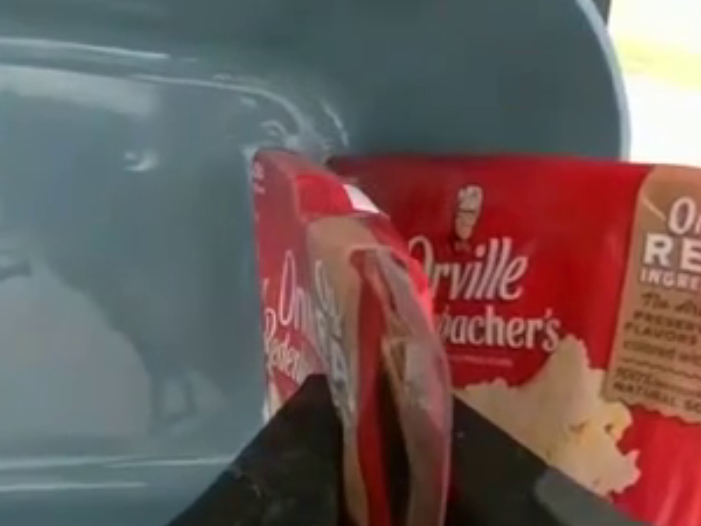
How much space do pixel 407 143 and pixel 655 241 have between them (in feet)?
0.330

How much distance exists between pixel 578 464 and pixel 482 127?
9.0cm

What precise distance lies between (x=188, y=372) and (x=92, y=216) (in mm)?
61

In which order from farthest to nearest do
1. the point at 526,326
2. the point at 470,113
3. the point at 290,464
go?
the point at 470,113 → the point at 526,326 → the point at 290,464

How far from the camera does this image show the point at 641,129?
30.3cm

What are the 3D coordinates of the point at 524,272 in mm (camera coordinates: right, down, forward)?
(37, 2, 169)

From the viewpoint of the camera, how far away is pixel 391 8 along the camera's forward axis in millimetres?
192

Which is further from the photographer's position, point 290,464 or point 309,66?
point 309,66

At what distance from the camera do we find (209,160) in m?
0.242

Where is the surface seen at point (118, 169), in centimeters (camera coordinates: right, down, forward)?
(-7.3, -2.9, 23.3)

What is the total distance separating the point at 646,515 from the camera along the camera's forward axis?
0.144 m

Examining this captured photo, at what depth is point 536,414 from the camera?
165 millimetres

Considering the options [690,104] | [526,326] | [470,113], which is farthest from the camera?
[690,104]

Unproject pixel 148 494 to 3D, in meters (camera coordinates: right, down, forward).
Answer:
(-0.067, 0.076, 0.244)

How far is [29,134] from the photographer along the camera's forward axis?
0.731 feet

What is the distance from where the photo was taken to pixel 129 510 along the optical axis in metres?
0.238

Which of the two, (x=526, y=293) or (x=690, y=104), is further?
(x=690, y=104)

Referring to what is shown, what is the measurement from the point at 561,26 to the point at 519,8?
10 mm

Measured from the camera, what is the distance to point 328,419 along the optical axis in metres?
0.088

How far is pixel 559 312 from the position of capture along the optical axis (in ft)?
0.533

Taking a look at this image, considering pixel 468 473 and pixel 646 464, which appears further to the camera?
pixel 646 464

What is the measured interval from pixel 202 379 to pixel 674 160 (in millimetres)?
203
